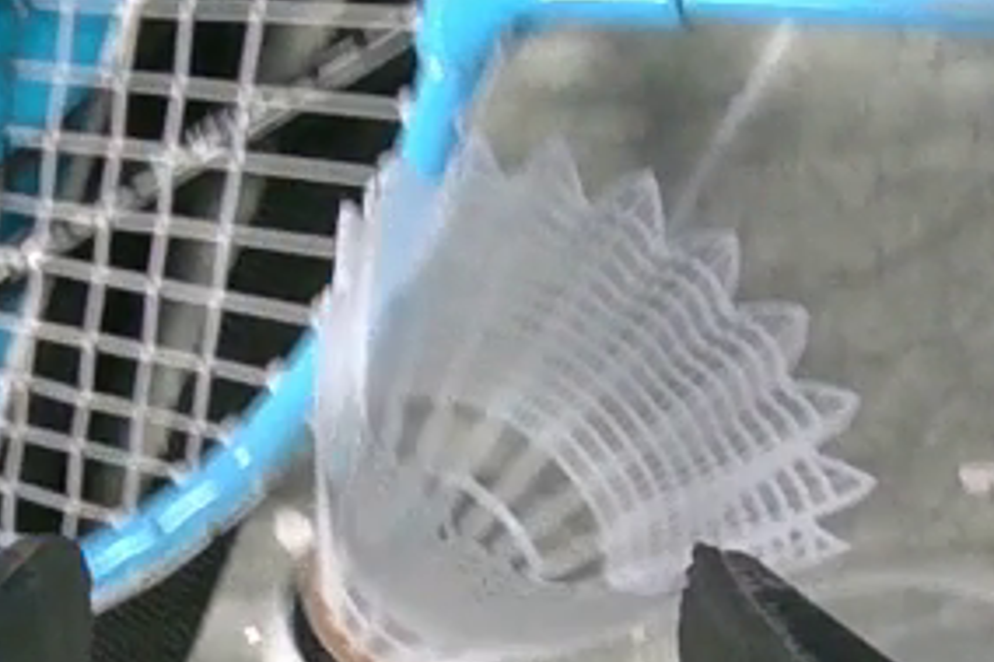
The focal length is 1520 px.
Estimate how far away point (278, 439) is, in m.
0.18
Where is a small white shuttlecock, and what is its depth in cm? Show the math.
Position in the image: (575, 429)
Opposite edges: (449, 177), (607, 638)
Apparent span = sqrt((607 - 449)^2 + (638 - 177)^2) = 487 px
Actual span: about 6.2 cm
Distance = focal length * actual span / apparent span = 1520 * 6.2 / 487 = 19.4 cm
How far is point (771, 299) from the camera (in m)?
0.19
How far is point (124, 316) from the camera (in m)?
0.23
